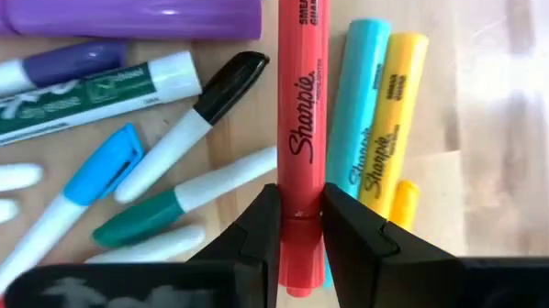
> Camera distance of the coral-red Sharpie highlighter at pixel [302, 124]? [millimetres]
96 mm
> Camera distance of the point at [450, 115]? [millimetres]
155 mm
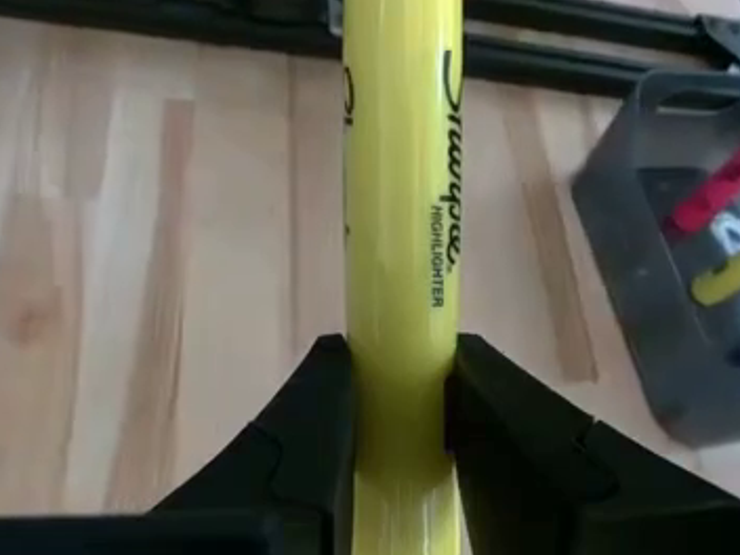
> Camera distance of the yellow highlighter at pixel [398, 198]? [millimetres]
93 mm
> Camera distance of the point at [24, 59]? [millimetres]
357 mm
